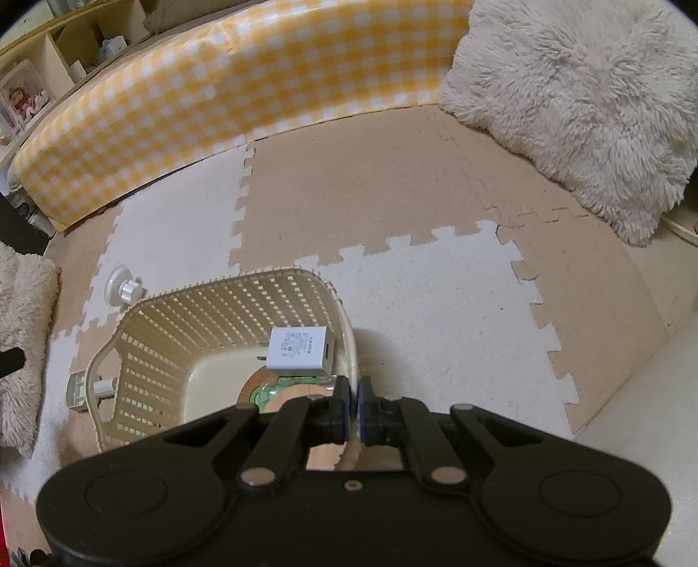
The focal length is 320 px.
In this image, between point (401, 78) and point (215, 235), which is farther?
point (401, 78)

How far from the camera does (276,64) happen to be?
0.353 m

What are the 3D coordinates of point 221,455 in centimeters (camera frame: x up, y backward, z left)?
(-3.3, -6.0, 2.9)

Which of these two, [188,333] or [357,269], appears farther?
[357,269]

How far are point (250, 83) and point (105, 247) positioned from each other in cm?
36.1

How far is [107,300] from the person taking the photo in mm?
314

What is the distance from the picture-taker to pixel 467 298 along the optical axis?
0.274 metres

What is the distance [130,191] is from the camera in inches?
19.83

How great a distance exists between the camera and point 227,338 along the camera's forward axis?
270 mm

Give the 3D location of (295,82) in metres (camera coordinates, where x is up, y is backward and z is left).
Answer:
(0.322, -0.391, 0.089)

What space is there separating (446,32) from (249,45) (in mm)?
274

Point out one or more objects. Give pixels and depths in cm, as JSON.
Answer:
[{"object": "white USB charger block", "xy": [299, 351], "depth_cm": 23.6}, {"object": "cream perforated plastic basket", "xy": [144, 349], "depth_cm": 23.4}]

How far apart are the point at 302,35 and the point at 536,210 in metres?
0.367

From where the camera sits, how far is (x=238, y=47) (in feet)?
1.025

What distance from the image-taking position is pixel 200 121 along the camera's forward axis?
0.412m

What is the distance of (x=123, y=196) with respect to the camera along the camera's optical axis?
0.505 meters

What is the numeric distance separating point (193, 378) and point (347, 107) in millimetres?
444

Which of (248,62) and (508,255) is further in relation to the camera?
(248,62)
